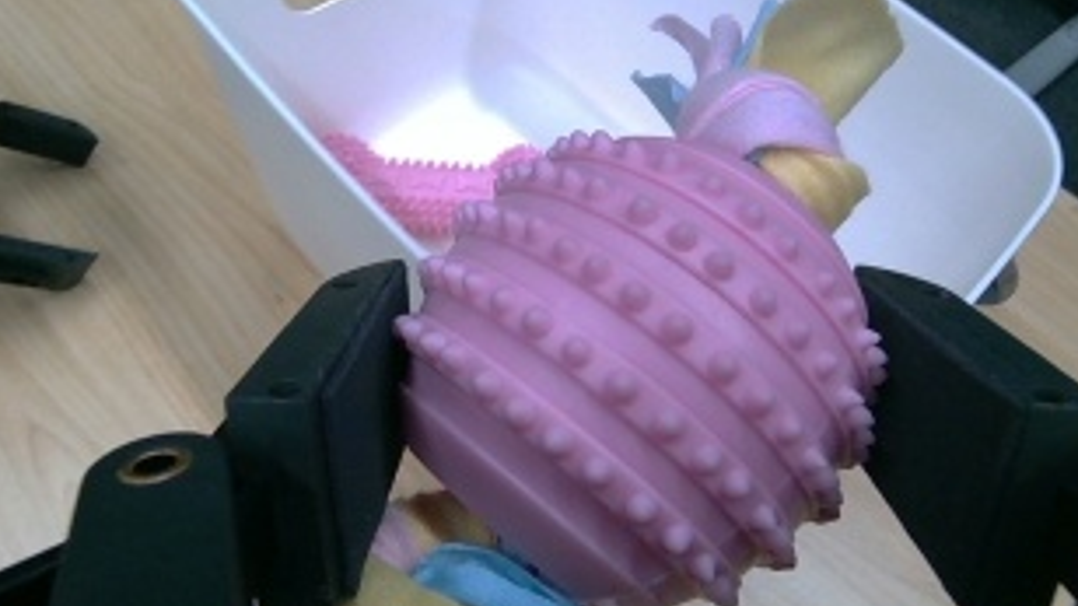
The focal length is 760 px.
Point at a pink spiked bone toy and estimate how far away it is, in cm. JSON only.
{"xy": [645, 373], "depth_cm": 7.5}
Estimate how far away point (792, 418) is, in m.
0.077
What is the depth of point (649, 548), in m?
0.076
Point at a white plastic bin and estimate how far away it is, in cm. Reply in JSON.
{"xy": [477, 54], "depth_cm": 39.8}
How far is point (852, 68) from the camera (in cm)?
10.0
